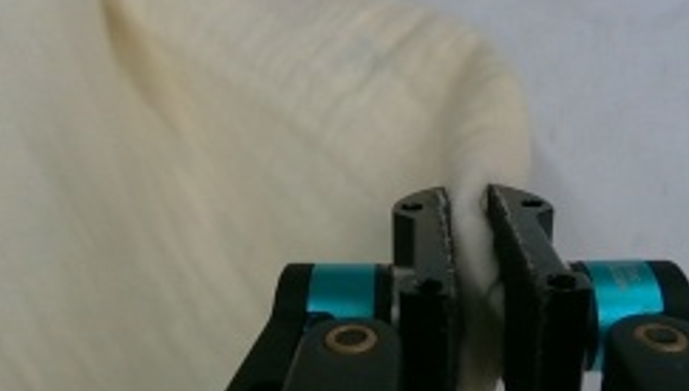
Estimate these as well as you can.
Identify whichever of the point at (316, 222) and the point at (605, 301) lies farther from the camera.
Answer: Farther: the point at (316, 222)
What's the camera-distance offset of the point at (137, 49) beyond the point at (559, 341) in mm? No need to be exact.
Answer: By about 102mm.
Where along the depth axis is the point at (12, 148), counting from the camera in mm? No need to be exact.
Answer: Around 169mm.
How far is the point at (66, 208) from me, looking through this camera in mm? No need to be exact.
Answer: Somewhere near 157mm.
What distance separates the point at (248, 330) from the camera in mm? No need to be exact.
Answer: That's 138mm.
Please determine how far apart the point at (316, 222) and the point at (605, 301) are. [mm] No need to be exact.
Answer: roughly 76mm
